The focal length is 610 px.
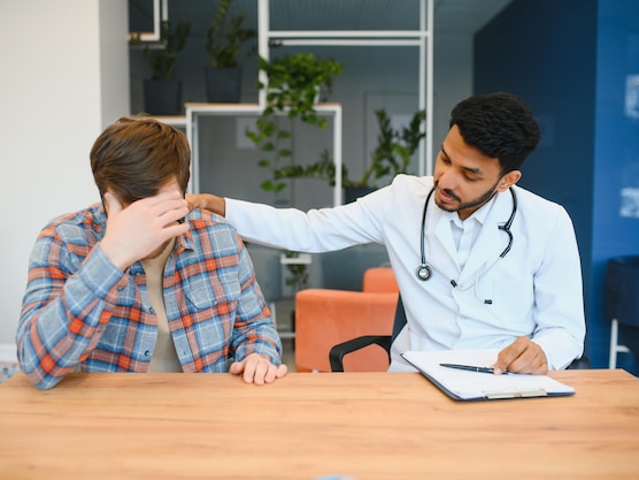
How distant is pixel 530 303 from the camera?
1.83 meters

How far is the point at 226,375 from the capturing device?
50.8 inches

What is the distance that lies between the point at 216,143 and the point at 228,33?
4182 mm

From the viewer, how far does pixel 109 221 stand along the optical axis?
118 centimetres

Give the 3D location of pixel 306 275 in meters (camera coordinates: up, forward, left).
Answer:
(-0.25, 4.36, 0.09)

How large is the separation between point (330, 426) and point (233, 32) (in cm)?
365

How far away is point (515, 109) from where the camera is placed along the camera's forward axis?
171cm

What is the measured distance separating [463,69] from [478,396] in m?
7.81

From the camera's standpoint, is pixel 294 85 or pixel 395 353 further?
pixel 294 85

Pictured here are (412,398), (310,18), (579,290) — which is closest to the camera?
(412,398)

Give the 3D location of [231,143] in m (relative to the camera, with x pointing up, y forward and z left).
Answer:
(1.31, 8.30, 1.19)

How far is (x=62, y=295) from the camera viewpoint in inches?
45.1

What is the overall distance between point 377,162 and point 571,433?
375 cm

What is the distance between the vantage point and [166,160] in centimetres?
132

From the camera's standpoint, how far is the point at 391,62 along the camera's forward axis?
27.4 ft

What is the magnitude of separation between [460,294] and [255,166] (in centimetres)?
674

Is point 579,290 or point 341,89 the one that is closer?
point 579,290

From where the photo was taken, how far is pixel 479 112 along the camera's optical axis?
1.70m

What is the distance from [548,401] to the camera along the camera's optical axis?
1.17 m

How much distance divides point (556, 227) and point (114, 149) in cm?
126

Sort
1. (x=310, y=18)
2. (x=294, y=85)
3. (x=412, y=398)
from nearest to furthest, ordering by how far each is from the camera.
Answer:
(x=412, y=398), (x=294, y=85), (x=310, y=18)

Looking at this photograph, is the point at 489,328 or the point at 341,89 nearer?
the point at 489,328

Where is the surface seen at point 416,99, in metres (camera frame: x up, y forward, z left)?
(1.89, 8.28, -1.31)
